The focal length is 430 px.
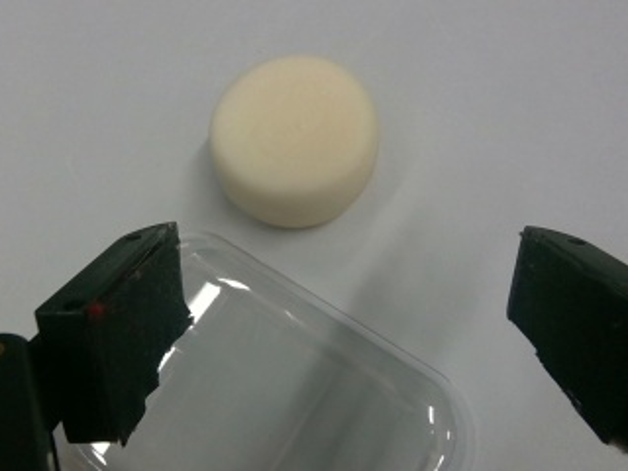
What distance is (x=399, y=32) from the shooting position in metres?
0.21

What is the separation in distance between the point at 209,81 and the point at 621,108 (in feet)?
0.63

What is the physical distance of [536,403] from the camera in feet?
0.51

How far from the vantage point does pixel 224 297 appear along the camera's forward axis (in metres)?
0.17

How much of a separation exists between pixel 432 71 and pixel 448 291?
107 millimetres

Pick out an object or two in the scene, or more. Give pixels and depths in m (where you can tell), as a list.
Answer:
- cream round foam puck (299,138): 0.154 m
- clear plastic container (285,393)

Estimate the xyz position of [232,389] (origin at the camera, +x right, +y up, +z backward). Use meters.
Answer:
(-0.031, -0.059, -0.162)

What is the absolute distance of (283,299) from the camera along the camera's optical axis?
17.3cm

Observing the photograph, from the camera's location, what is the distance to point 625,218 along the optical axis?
17.4cm

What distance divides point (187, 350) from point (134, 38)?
0.551 ft

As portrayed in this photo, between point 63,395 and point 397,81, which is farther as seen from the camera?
point 397,81

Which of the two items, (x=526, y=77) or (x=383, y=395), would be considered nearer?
(x=383, y=395)

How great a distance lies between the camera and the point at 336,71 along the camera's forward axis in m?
0.17

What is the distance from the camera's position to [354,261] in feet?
0.58

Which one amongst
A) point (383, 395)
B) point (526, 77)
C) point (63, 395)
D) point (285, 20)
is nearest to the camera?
point (63, 395)

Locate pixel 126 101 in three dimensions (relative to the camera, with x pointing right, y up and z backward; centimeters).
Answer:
(-9.4, 6.7, -21.2)

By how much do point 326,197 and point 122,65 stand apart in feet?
0.47

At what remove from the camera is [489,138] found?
19.0 centimetres
